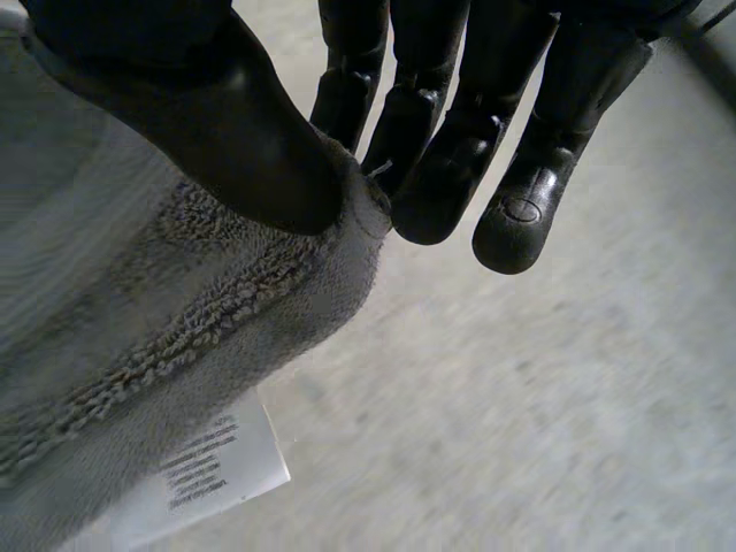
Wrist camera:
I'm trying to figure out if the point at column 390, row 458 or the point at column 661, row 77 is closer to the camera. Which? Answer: the point at column 390, row 458
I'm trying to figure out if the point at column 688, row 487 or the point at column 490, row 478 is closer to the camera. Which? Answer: the point at column 490, row 478
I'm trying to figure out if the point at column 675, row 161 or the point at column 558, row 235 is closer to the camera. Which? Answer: the point at column 558, row 235
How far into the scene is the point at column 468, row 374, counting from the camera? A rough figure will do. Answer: approx. 64 centimetres
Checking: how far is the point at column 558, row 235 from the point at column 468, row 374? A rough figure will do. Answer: approx. 32 centimetres
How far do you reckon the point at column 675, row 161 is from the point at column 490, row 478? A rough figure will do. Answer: approx. 83 centimetres
